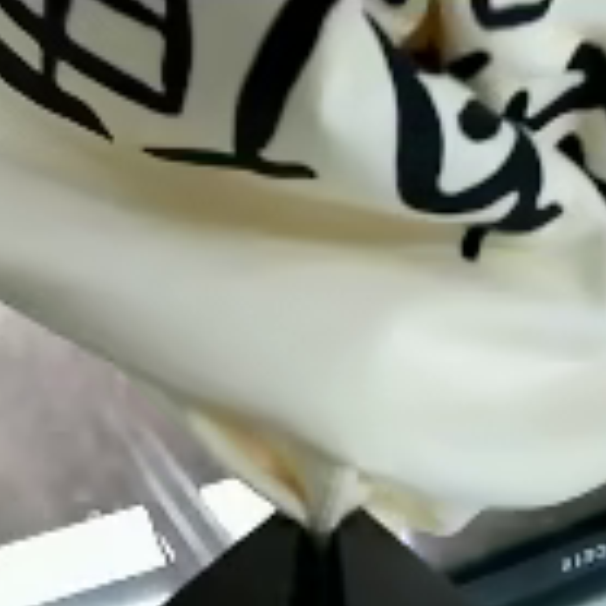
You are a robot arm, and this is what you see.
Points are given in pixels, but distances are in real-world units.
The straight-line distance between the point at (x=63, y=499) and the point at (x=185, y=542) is 0.035 metres.
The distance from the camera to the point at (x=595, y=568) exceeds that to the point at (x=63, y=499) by 0.093 metres.
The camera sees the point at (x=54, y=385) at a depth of 0.232 metres.
